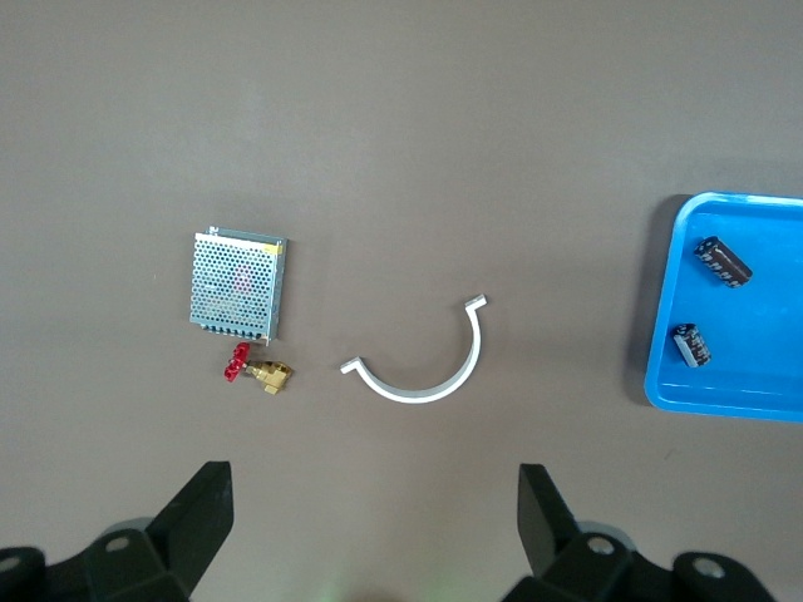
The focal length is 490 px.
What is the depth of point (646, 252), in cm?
58.6
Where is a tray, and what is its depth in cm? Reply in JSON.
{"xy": [750, 322], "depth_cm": 59.5}
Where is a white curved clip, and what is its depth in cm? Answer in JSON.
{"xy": [424, 395], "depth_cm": 61.4}
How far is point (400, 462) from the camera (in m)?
0.654
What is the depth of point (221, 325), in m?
0.591
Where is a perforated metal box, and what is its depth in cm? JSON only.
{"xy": [239, 266], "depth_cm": 57.2}
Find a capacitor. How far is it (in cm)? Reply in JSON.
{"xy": [723, 262], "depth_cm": 55.4}
